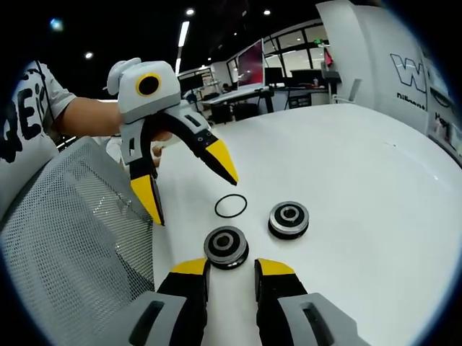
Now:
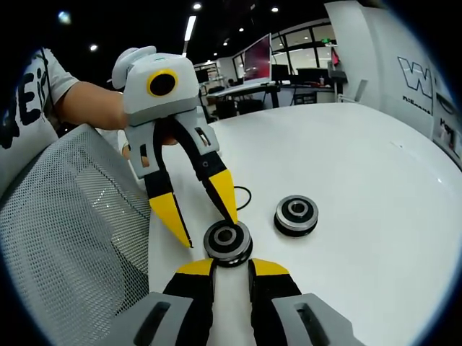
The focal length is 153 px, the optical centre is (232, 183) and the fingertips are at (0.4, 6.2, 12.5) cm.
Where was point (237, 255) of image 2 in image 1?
[235, 259]
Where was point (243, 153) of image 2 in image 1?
[239, 161]
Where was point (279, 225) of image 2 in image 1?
[272, 230]
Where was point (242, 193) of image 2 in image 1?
[238, 201]
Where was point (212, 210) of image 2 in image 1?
[210, 218]
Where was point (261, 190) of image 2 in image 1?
[256, 197]
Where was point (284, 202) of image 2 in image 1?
[276, 208]
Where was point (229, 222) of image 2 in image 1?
[226, 228]
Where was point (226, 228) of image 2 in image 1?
[224, 234]
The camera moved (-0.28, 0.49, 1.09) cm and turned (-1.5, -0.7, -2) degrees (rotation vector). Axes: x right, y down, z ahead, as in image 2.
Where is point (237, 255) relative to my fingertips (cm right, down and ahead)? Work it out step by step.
Match in image 1: (235, 259)
Lens distortion: small
With the camera's turn undone = (235, 259) rotated by (1.5, 0.7, 2) degrees = (234, 254)
Disparity in x = 234 - 237 = -3 px, too small to triangulate
Depth ≈ 11.4 cm
Right of the camera ≈ 0.4 cm
Down from the camera ≈ 5.8 cm
From the fingertips = (right, down, depth) - fingertips = (0.4, 5.8, 11.4) - (0.4, 6.2, 12.5) = (0.0, -0.4, -1.1) cm
Is that point where the fingertips would close? yes
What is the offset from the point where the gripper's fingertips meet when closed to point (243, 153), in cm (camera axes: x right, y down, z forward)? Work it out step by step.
Match in image 1: (239, 161)
Lens distortion: small
With the camera's turn undone = (239, 161) rotated by (1.5, 0.7, 2) degrees = (242, 157)
Disparity in y = 157 - 153 = 4 px, too small to triangulate
Depth ≈ 28.2 cm
Right of the camera = (x - centre x) × depth / focal length = (243 - 232) × 28.2 / 153 = 2.0 cm
Down from the camera = (y - centre y) × depth / focal length = (153 - 183) × 28.2 / 153 = -5.5 cm
From the fingertips = (right, down, depth) - fingertips = (2.0, -5.5, 28.2) - (0.4, 6.2, 12.5) = (1.6, -11.7, 15.7) cm
Is that point where the fingertips would close? no
